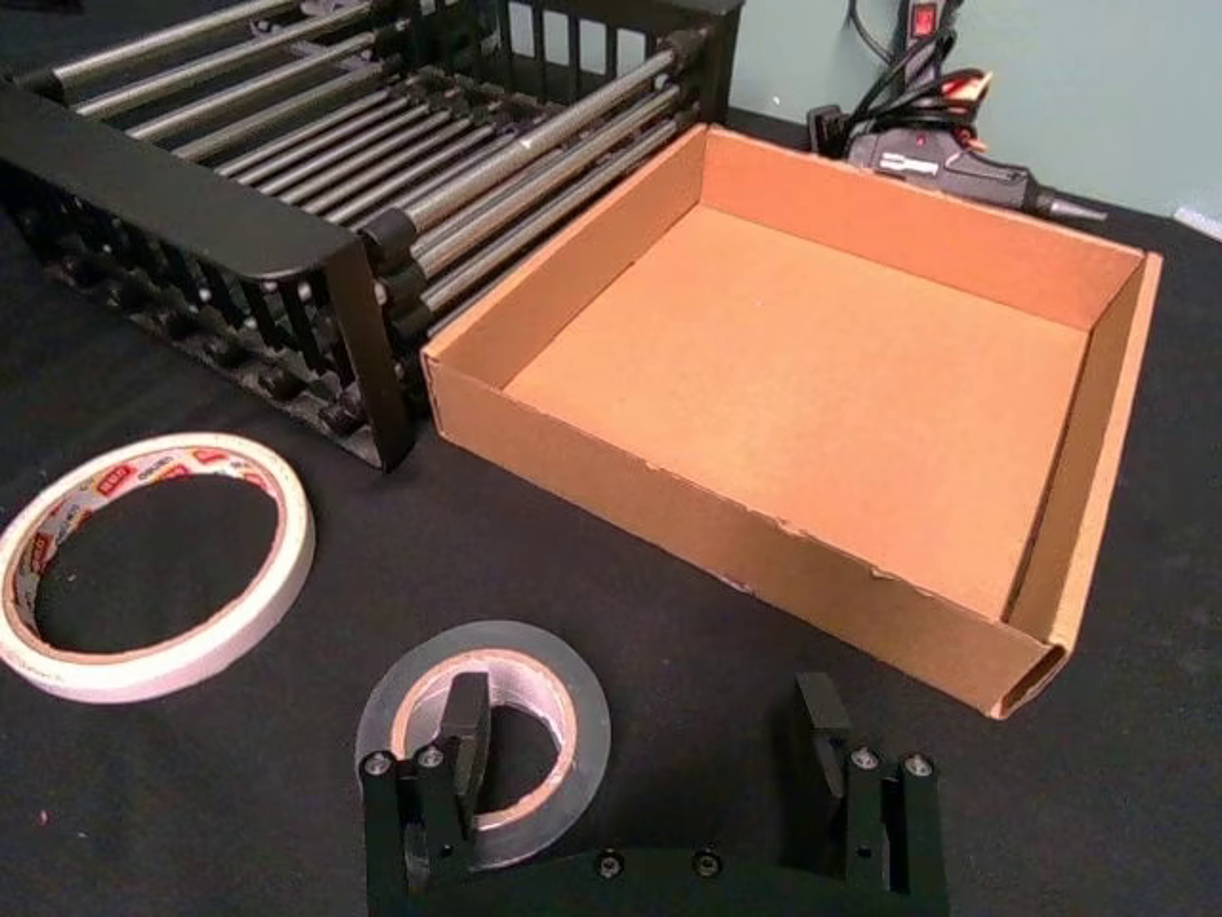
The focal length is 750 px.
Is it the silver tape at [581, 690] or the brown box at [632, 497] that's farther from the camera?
I think the brown box.
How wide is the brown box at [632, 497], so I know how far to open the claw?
Maybe 20.4 cm.
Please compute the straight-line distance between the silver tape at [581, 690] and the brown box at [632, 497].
6.2 cm or so.
